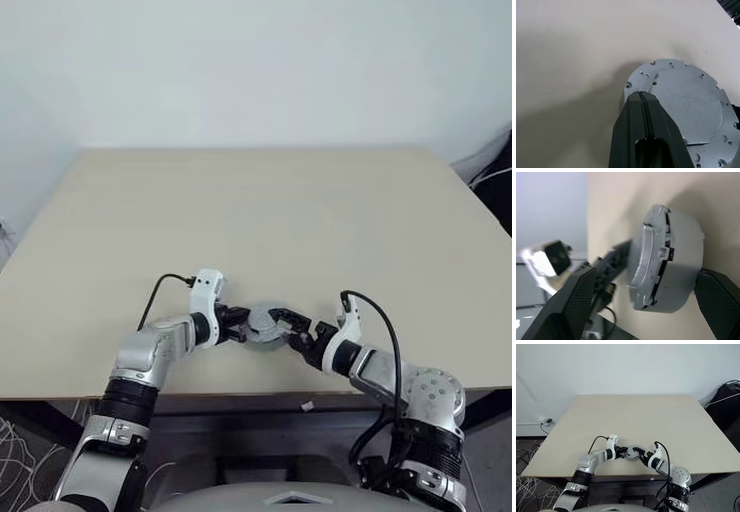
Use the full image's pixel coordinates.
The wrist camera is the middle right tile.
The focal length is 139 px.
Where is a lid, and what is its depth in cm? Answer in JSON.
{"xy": [643, 262], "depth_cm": 8.9}
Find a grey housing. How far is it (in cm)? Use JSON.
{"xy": [670, 259], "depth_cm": 7.9}
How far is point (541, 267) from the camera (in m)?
0.159
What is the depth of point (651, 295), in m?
0.085
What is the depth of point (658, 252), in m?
0.082
